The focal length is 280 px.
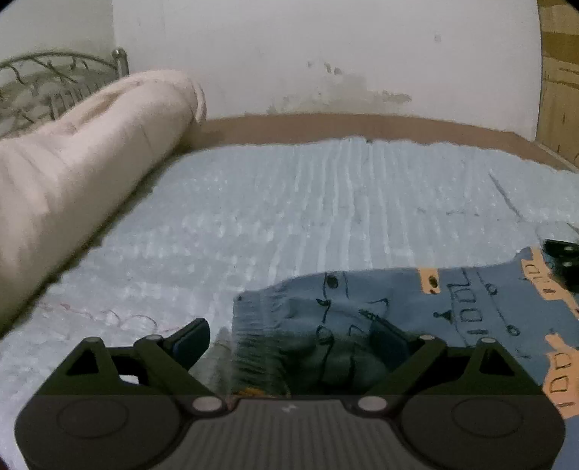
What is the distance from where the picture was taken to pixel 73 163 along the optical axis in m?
0.267

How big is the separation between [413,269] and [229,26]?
56.86 inches

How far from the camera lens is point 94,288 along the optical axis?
22.7 cm

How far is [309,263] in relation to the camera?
0.744 ft

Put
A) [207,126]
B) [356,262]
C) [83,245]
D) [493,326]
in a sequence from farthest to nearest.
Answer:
[207,126] > [83,245] > [356,262] > [493,326]

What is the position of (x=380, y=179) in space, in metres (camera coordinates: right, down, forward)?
(0.126, -0.078, 0.371)

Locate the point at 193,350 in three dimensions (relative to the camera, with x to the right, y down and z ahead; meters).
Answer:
(-0.044, 0.052, 0.114)

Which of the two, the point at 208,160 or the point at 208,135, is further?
the point at 208,135

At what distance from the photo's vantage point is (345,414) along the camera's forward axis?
0.053m

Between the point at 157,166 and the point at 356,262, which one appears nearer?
the point at 356,262

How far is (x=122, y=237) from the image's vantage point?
1.011ft

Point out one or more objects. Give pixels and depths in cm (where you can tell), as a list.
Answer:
- metal headboard (34,82)
- white wall (326,49): 107.9 cm
- cream bolster (71,151): 27.8 cm
- blue sheet (288,204): 33.0 cm
- brown strip (363,126): 92.7 cm

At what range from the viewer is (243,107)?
4.355ft

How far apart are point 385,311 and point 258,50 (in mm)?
1380

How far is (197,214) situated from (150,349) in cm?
26.5

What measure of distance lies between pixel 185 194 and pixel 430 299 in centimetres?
34.9

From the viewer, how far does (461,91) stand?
1014 mm

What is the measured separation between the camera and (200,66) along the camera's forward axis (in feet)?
4.033
